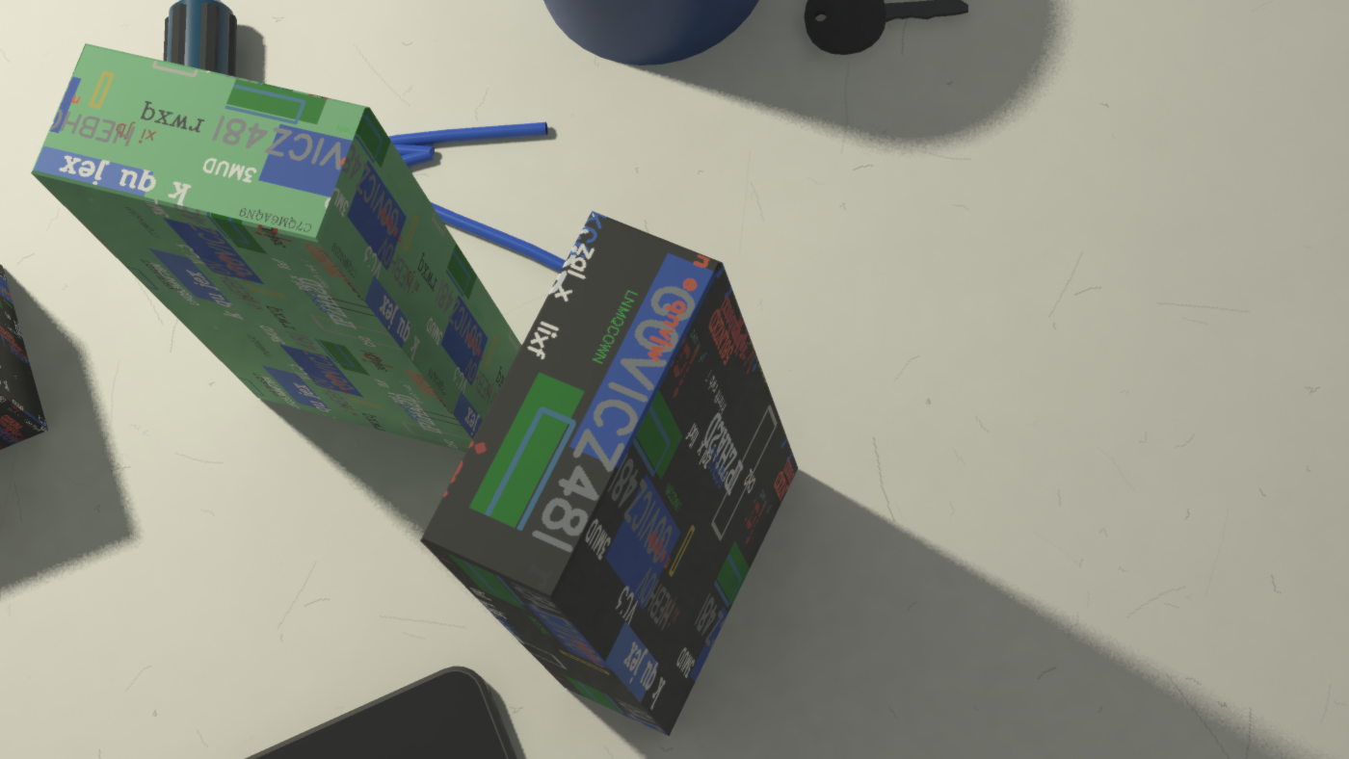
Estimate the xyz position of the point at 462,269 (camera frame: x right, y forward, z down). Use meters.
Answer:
(-0.062, 0.672, -0.032)

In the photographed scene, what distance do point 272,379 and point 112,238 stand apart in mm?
109

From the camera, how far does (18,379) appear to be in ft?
2.468

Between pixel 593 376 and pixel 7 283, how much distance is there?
30.9cm

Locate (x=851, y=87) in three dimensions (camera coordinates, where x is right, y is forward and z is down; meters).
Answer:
(0.058, 0.758, -0.096)

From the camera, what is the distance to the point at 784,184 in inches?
29.54

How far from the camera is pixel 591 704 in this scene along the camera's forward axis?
0.703 metres

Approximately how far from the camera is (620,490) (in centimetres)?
55.4

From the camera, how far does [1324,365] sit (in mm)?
702

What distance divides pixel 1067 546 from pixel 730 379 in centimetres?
14.6

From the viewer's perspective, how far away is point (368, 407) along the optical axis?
2.360ft

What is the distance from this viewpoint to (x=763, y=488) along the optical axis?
68.5 cm

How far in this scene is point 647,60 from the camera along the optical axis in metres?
0.769

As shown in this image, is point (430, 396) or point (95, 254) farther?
point (95, 254)

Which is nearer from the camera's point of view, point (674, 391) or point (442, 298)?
point (674, 391)

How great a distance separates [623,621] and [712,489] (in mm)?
51

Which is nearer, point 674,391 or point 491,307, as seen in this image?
point 674,391
